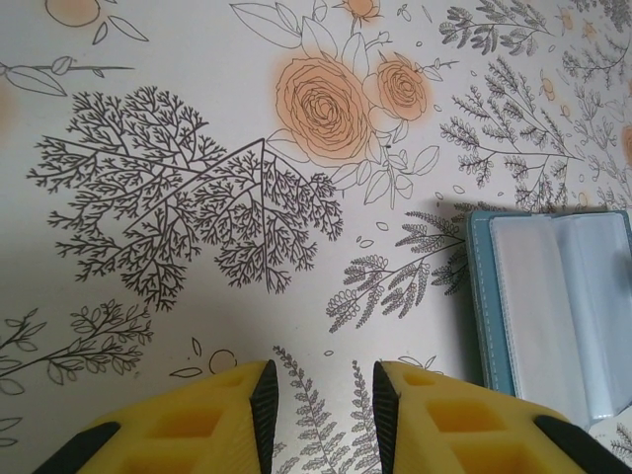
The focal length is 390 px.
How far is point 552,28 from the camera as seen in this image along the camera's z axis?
238 millimetres

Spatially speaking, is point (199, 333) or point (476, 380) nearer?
point (199, 333)

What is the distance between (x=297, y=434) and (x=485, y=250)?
0.094 m

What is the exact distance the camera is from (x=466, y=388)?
0.073 m

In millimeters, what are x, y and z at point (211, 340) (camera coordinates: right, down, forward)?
(-29, 28, 104)

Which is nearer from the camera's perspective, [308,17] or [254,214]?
[254,214]

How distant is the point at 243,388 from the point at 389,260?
7.9 centimetres

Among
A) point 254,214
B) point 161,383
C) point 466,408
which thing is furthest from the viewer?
point 254,214

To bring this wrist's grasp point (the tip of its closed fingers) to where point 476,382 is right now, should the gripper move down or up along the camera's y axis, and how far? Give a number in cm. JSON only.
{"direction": "down", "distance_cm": 2.3}

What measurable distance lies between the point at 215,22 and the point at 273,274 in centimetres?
8.1

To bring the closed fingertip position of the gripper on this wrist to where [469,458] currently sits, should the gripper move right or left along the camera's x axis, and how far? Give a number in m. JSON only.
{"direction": "right", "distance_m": 0.020}

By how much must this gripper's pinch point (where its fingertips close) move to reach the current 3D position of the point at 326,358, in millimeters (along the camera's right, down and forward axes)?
(0, 4, 26)

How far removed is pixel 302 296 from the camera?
12.0 cm

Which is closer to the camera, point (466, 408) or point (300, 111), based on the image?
point (466, 408)

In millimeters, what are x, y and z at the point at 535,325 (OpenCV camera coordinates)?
(91, 37, 161)

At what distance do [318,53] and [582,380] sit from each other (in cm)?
18.1

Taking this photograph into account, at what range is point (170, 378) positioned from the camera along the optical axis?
0.097 meters

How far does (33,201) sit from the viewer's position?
8.8 centimetres

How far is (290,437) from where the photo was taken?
110 millimetres

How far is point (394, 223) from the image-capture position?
144 mm

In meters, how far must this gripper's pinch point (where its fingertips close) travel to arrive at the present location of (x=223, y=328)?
0.032

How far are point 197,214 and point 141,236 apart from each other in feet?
0.051

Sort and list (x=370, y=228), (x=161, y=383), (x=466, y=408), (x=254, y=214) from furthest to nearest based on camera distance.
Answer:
(x=370, y=228) > (x=254, y=214) > (x=161, y=383) > (x=466, y=408)

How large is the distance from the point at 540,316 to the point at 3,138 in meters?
0.192

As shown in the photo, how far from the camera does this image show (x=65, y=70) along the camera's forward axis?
0.097 metres

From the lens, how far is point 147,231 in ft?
0.328

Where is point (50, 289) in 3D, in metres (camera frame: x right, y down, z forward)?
(-0.062, 0.012, 0.087)
